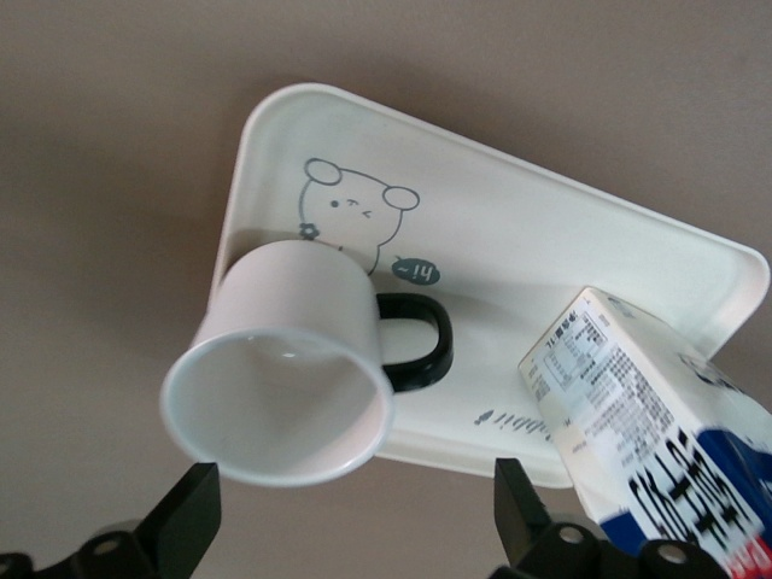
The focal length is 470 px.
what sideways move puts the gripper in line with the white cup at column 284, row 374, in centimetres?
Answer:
5.3 centimetres left
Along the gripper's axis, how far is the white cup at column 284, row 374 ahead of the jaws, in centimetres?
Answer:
approx. 11.3 centimetres
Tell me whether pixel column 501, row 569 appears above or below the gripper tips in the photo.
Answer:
below
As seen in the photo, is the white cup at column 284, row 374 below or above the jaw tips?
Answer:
above
